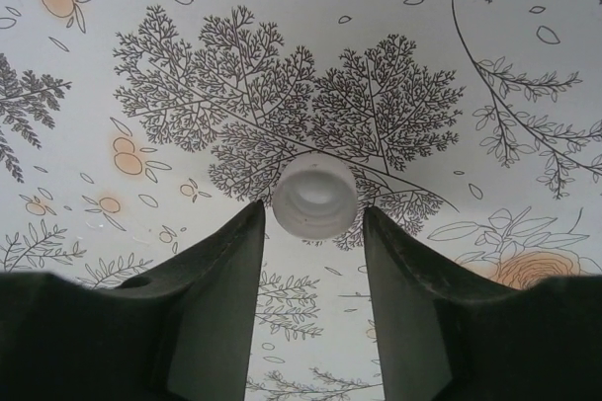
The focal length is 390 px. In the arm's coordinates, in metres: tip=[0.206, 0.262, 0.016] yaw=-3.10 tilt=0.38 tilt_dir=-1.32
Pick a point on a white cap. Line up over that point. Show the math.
White cap: pixel (313, 196)
Where the gripper would land: (313, 212)
Gap right in the image ≈ 0.000 m
Gap up in the image ≈ 0.007 m
Image right, in the arm's axes = (cos(yaw), sin(yaw)) = (cos(-3.10), sin(-3.10)) = (-0.999, -0.042)
Image up, in the arm's axes = (-sin(yaw), cos(yaw)) = (0.042, -0.999)
Move = gap right · image right + gap up · image up = 0.000 · (-0.999, -0.042) + 0.007 · (0.042, -0.999) = (0.000, -0.007) m
Goal = tip + move = (0.206, 0.262) + (0.000, -0.007) = (0.206, 0.255) m
Distance to move = √(0.000² + (-0.007)²) = 0.007 m
Lined up before moving (within 0.02 m)? 0.007 < 0.02, so yes
